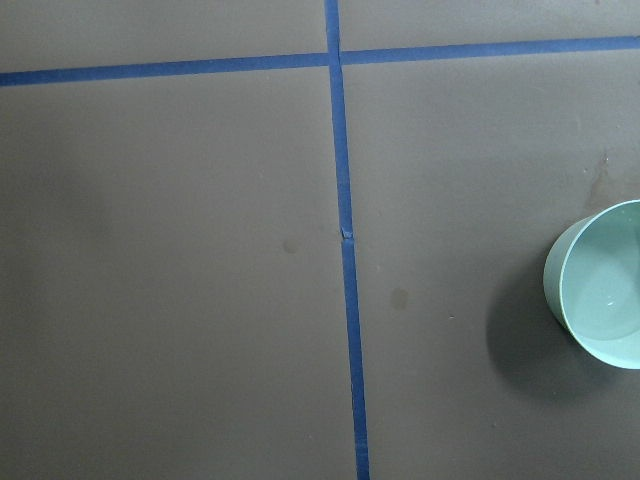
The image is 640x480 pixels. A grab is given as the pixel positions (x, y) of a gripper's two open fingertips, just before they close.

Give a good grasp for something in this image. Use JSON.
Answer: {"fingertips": [[515, 259], [574, 270]]}

